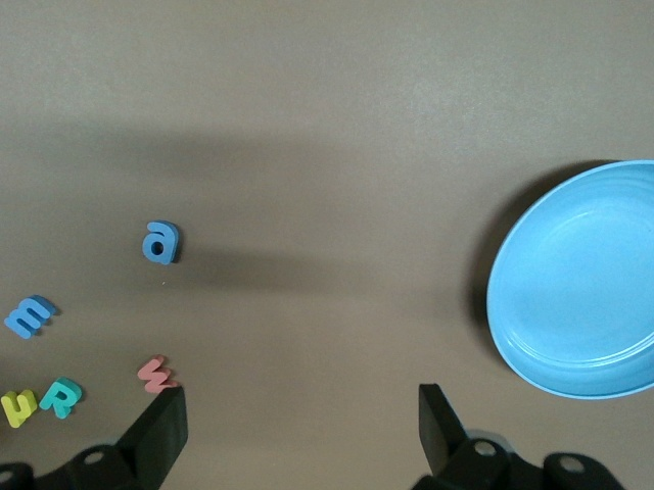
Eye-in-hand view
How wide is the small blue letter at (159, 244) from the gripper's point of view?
2.5 centimetres
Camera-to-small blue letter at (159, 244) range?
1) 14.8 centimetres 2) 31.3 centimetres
2)
